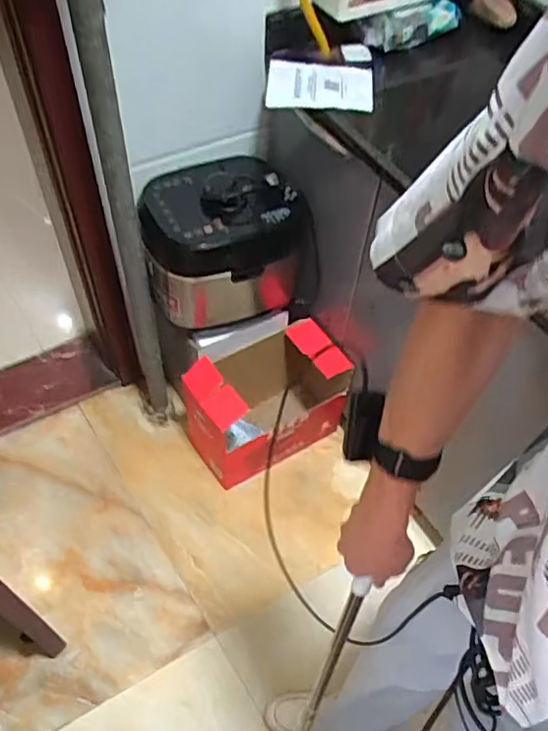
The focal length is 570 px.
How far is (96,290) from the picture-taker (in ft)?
5.584

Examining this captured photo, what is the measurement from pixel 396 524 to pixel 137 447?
116.8 centimetres

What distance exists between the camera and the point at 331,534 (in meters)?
1.431

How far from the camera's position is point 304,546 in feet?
4.575

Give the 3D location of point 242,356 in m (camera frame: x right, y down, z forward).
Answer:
(-0.078, 0.004, 1.462)

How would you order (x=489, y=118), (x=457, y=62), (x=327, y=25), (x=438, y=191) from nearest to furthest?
(x=489, y=118) < (x=438, y=191) < (x=327, y=25) < (x=457, y=62)

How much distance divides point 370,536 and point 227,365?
95.8cm

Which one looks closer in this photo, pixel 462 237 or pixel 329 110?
pixel 462 237

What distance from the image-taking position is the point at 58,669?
3.754 feet

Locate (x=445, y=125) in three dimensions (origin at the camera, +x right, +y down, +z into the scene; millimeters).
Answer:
(405, -523, 1556)

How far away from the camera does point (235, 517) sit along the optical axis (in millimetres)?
1427

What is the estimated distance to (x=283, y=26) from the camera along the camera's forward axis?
49.38 inches

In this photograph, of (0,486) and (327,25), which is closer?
(327,25)

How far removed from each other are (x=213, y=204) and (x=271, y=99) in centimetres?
20.3

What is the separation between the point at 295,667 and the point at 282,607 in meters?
0.145

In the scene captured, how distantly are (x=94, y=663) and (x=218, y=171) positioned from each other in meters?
1.091

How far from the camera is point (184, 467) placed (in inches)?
59.94

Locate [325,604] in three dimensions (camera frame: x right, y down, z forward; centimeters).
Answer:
(12.7, 60.2, 131.7)

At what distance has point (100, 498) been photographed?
1.444 metres

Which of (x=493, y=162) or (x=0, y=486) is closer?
(x=493, y=162)

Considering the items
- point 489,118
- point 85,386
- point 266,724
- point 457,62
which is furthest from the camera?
point 85,386

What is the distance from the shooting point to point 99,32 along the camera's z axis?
3.221ft

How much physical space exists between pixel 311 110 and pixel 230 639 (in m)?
1.101
